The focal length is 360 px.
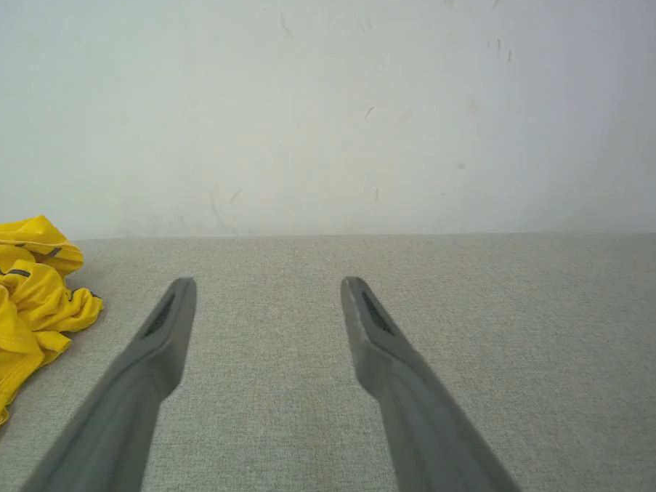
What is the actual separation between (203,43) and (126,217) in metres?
0.31

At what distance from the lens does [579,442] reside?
23.4cm

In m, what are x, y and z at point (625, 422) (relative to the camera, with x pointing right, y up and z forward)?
(0.189, -0.113, 0.248)

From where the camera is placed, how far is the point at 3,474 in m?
0.19

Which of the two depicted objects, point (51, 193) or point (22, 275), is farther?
point (51, 193)

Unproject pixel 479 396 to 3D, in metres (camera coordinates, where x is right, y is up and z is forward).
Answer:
(0.100, -0.100, 0.255)

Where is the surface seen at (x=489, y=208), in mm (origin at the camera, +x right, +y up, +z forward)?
(269, 64, 643)

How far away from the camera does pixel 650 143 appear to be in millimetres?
607

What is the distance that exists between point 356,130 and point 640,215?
1.778 feet

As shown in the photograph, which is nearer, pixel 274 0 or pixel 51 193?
pixel 274 0

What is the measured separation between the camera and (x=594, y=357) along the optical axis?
294mm

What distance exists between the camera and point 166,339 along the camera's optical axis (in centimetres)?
7.4

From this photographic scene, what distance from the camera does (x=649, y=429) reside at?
0.25m

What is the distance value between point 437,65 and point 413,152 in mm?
126

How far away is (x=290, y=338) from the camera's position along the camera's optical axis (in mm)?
288

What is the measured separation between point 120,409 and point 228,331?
0.24 metres

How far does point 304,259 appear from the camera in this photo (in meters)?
0.40

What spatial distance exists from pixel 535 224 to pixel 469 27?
14.01 inches

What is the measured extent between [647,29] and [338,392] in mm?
634

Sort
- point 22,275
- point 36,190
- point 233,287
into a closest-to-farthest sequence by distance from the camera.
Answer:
point 22,275, point 233,287, point 36,190

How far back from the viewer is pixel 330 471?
20.8 centimetres

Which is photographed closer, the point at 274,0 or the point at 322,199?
the point at 274,0

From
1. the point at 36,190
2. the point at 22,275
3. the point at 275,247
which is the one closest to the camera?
the point at 22,275
